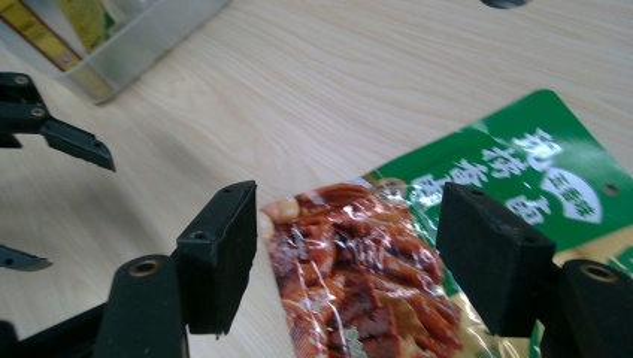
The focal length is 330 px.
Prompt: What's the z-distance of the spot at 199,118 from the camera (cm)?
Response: Close to 31.3 centimetres.

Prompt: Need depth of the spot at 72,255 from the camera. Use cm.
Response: It's about 26.6 centimetres away.

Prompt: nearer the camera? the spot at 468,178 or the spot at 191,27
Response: It looks like the spot at 468,178 is nearer.

